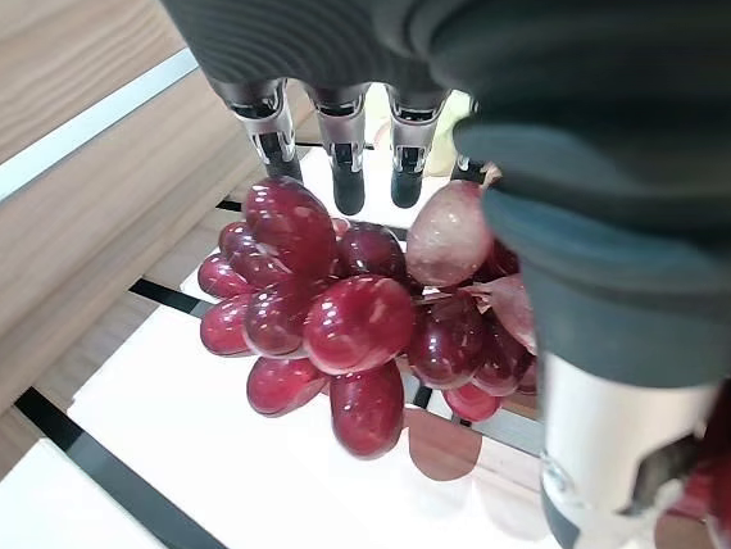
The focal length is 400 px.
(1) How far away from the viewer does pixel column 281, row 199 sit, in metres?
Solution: 0.108m or so.
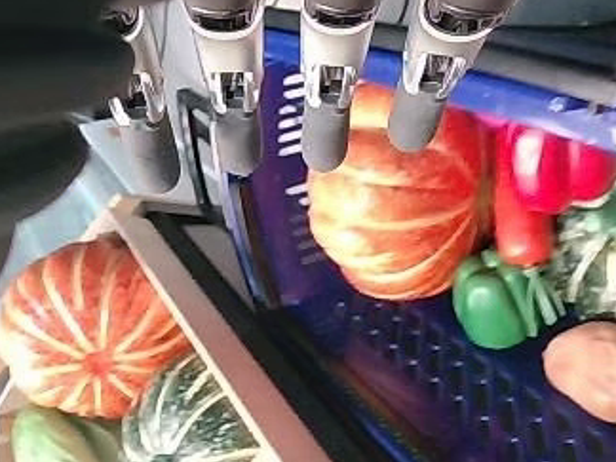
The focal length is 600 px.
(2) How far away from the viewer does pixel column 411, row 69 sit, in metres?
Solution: 0.154m or so.
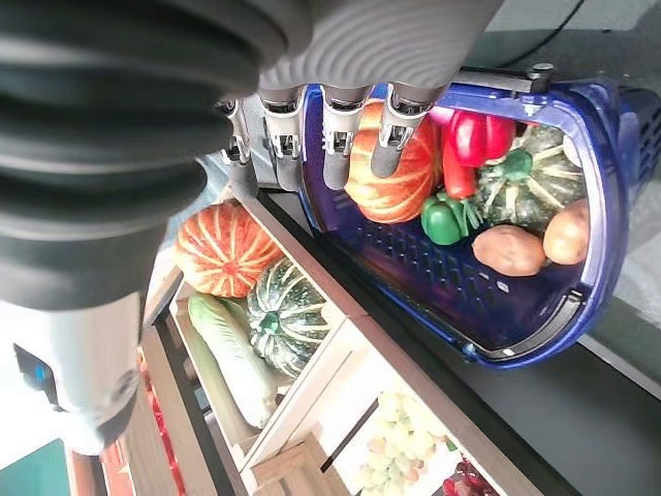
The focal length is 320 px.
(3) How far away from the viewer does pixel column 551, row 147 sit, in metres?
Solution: 0.421m or so.
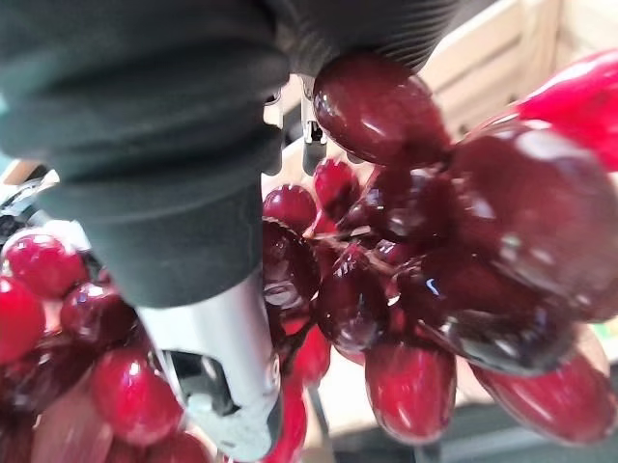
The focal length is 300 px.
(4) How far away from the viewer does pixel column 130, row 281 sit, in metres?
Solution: 0.065m or so.
